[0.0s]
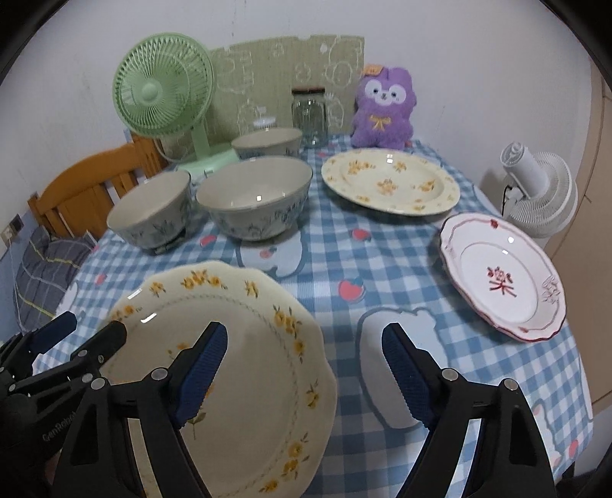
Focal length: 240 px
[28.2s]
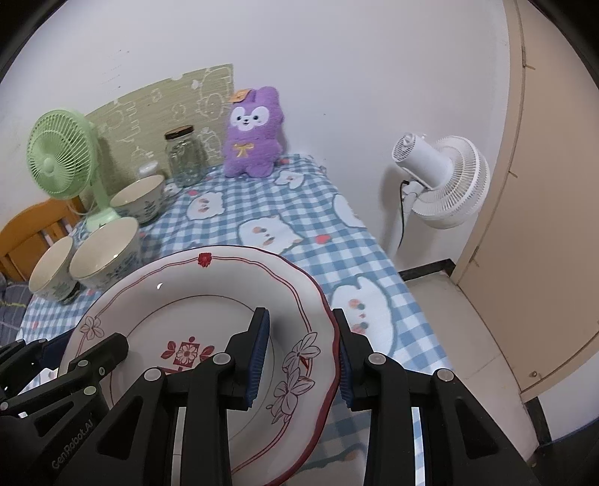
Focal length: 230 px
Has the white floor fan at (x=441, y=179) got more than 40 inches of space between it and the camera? Nope
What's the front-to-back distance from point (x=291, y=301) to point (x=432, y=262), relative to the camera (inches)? I'd say 39.5 inches.
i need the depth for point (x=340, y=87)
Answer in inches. Roughly 18.9 inches.
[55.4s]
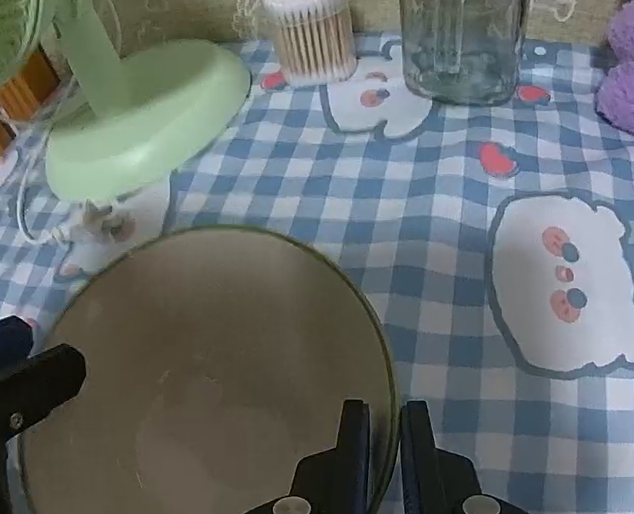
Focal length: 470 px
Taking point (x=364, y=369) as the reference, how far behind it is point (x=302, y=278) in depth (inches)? About 0.9 inches.
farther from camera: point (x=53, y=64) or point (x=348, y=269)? Point (x=53, y=64) is the farther one.
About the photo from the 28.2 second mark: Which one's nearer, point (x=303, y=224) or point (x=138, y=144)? The closer one is point (x=303, y=224).
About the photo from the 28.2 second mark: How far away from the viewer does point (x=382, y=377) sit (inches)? I'd estimate 2.6 inches.
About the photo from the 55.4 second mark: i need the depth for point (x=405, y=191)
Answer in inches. Roughly 9.5 inches.
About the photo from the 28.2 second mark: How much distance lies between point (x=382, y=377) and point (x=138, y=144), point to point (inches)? 26.8 inches
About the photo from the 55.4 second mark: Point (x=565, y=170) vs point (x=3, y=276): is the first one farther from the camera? Nope
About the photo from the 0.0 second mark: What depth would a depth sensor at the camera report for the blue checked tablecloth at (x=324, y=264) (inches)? I'd say 9.1 inches.
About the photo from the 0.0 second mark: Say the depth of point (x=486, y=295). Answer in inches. Depth: 7.1 inches.
